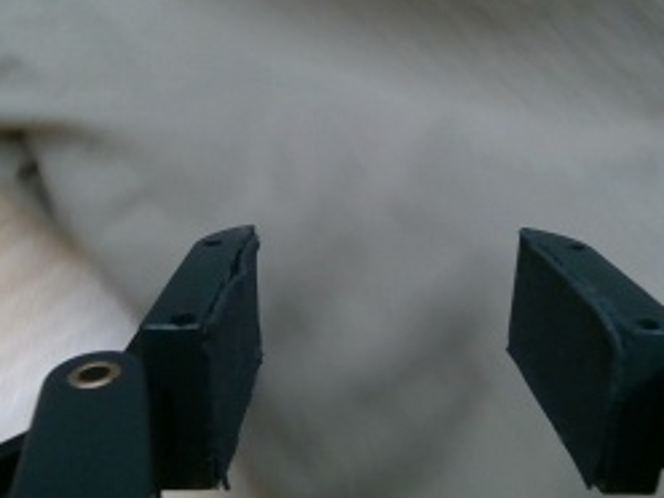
From where the camera is, is point (595, 429) the more distant one compared to point (520, 153)?
a: No b: Yes
a

Tell me the distance from the camera to point (119, 402).
a: 6.4 centimeters b: 4.5 centimeters c: 3.2 centimeters d: 2.2 centimeters
a

Between the fabric at (459, 121) and point (502, 400), what's closest to the camera?
a: point (502, 400) b: the fabric at (459, 121)
a

How far from the camera would you say point (507, 429) is?
a: 5.6 centimeters b: 12.0 centimeters
b

Estimate how far from the lens point (103, 9) is.
a: 29.5 centimeters b: 18.5 centimeters c: 46.9 centimeters d: 74.7 centimeters
b

The fabric at (459, 121) and point (507, 429): distance?
a: 9.4 centimeters b: 16.3 centimeters c: 28.3 centimeters d: 49.1 centimeters
a

Depth to point (95, 186), please.
a: 30.8 centimeters b: 15.9 centimeters
b

Roughly how far is point (502, 400) from point (595, 429) in the actual scene?
a: 3.4 centimeters b: 7.0 centimeters c: 4.9 centimeters d: 2.4 centimeters
c

